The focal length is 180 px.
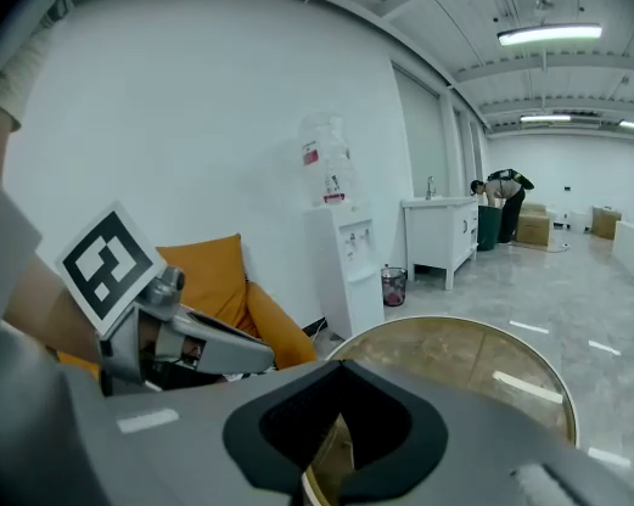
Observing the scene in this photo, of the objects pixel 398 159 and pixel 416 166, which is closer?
pixel 398 159

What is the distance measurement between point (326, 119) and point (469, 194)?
11.976ft

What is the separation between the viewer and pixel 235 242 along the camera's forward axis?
83.3cm

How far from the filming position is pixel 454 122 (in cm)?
220.6

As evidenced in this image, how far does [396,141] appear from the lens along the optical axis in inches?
57.73

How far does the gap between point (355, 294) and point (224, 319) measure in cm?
64.0

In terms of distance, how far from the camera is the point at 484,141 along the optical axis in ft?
10.19

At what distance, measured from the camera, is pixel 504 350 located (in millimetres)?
298

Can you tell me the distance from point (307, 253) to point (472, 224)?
1766mm

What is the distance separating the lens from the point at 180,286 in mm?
155

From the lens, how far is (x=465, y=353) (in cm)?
40.2

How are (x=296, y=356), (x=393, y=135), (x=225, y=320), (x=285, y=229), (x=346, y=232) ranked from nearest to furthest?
1. (x=296, y=356)
2. (x=225, y=320)
3. (x=346, y=232)
4. (x=285, y=229)
5. (x=393, y=135)

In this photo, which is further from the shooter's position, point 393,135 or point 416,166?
point 416,166

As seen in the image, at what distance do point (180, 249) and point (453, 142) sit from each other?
362.7 cm

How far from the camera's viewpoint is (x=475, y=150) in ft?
9.48

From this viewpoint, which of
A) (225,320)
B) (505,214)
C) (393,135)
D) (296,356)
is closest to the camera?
(296,356)

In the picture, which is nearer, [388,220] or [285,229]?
[285,229]

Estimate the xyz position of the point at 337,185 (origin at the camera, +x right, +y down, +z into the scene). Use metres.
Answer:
(0.092, -0.317, 0.836)

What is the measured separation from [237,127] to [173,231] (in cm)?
60.8

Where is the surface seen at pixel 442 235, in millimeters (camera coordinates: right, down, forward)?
(1028, -166, 1311)

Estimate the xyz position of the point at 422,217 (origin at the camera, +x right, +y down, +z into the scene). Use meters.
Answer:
(0.905, -0.328, 1.423)

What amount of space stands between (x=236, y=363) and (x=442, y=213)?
63.53 inches

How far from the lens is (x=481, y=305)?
1009 millimetres
